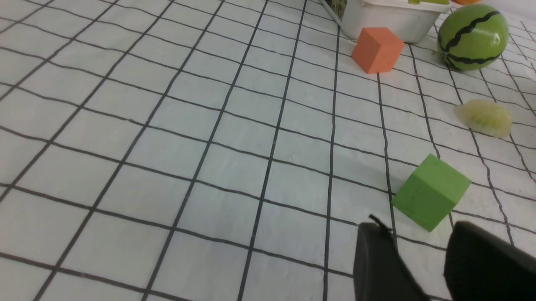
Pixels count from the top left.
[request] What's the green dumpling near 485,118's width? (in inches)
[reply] Close to 1.4 in.
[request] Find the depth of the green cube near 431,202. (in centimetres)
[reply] The depth is 26.2 cm.
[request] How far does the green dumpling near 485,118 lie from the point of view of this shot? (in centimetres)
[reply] Roughly 38.2 cm.
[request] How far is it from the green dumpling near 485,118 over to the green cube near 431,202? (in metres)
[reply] About 0.174 m.
